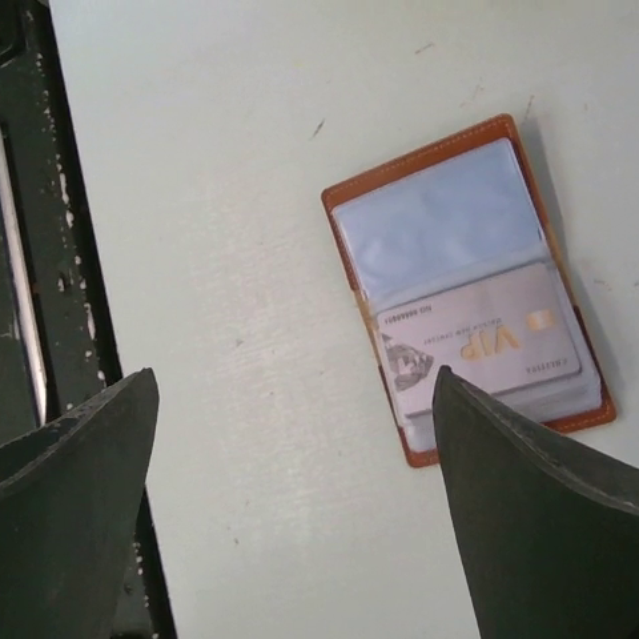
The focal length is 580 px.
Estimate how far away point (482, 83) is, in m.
0.302
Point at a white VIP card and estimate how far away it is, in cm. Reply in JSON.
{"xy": [487, 329], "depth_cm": 27.8}
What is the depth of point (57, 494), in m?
0.087
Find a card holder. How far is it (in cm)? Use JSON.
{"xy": [453, 262], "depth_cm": 28.9}
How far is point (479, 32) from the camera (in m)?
0.303
